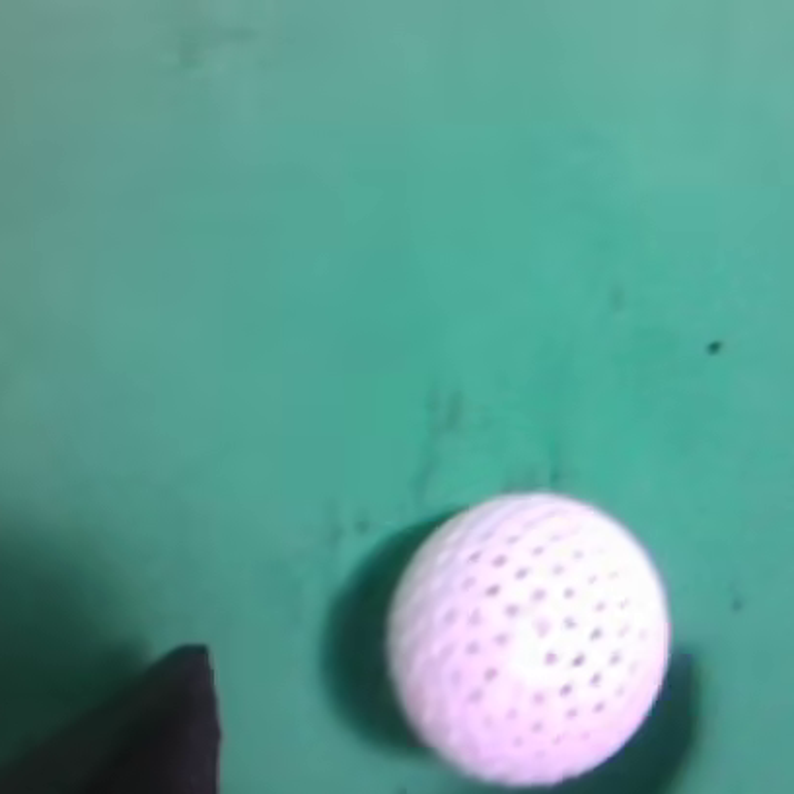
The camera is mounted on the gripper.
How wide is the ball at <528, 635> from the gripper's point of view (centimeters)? 4
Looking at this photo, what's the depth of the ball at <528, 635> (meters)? 0.13
